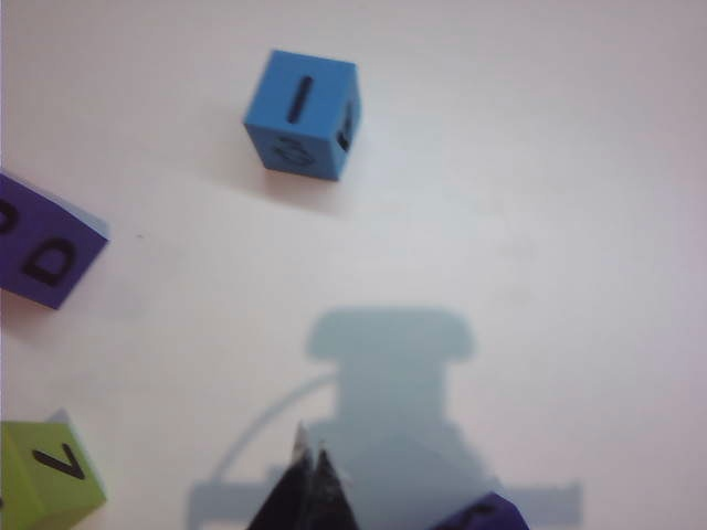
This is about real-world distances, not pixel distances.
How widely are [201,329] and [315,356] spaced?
68 millimetres

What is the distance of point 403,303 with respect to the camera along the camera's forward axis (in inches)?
11.26

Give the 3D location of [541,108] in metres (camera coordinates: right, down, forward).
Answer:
(0.116, -0.098, 0.321)

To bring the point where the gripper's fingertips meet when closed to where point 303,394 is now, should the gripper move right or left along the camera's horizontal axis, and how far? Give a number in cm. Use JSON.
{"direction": "left", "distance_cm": 2.2}

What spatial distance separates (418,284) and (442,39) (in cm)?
17.6

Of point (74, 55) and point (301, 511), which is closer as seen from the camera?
point (301, 511)

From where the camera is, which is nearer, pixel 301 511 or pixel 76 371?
pixel 301 511

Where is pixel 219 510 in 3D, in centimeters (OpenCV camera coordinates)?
(-7.2, 12.6, 25.7)

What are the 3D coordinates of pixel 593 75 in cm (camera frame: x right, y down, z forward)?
(15.1, -12.1, 32.7)

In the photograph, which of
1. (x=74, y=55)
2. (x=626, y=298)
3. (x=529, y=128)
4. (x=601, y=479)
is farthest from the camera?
(x=74, y=55)

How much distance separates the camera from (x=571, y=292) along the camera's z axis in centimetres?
28.2

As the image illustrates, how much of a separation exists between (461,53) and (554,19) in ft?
0.224

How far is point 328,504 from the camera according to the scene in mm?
81

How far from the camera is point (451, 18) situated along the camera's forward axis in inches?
13.76

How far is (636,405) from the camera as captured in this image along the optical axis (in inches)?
10.26

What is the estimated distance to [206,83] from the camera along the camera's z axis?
13.62 inches

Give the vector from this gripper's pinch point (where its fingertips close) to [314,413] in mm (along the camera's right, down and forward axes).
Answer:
(-16, 43, 174)

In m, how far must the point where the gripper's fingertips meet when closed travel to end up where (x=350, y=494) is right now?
0.179

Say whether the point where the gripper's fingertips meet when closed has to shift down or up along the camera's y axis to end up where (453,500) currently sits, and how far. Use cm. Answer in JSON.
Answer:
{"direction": "down", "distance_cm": 8.1}

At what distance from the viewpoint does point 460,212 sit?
302 millimetres

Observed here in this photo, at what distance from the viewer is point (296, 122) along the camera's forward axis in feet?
0.891

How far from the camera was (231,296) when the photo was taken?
29.4 cm

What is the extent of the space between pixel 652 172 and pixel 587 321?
10.3 centimetres

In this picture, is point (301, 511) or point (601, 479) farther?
point (601, 479)

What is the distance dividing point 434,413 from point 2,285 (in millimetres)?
231

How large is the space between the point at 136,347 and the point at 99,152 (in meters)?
0.136

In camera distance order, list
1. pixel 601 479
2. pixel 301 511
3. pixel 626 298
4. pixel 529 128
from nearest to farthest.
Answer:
pixel 301 511, pixel 601 479, pixel 626 298, pixel 529 128
